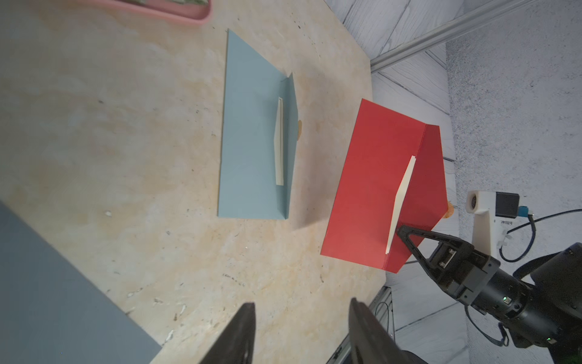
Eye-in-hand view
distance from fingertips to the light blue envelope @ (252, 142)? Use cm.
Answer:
22 centimeters
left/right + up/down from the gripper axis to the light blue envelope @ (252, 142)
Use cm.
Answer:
Left 6 centimeters / up 2 centimeters
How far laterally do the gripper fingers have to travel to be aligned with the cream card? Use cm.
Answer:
Right 15 centimeters
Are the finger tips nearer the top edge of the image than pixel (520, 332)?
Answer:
Yes
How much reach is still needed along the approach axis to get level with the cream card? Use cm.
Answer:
19 centimeters
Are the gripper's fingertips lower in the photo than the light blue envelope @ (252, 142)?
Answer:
Yes
